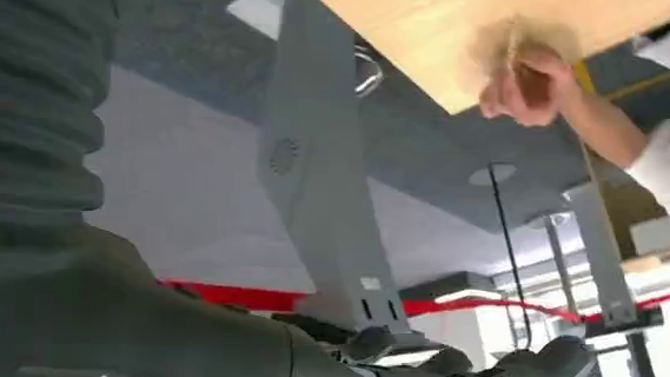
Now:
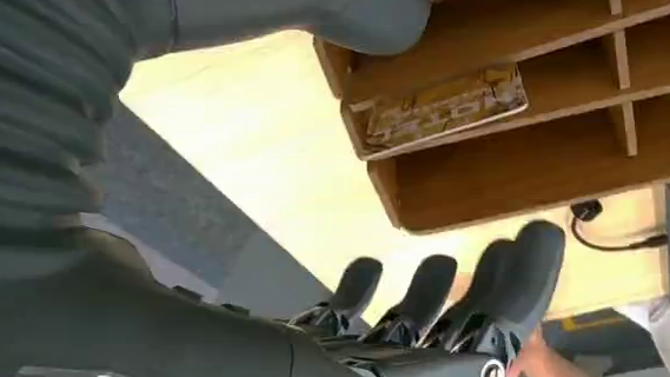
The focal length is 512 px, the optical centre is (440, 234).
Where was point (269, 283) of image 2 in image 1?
[304, 100]
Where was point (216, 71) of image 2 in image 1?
out of view
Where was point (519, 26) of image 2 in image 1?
out of view
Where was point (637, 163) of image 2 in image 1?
out of view
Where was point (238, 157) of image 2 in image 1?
out of view
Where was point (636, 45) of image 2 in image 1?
out of view
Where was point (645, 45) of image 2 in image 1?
out of view
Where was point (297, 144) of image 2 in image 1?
out of view
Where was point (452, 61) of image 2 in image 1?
out of view
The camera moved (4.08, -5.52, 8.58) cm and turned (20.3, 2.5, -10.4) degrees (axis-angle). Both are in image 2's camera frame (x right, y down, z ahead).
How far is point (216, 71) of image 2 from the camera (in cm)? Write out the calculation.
In image 1: out of view, so can't triangulate
Depth ~ 31.5 cm
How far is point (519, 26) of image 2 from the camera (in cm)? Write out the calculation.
In image 1: out of view, so can't triangulate
Depth ~ 19.4 cm
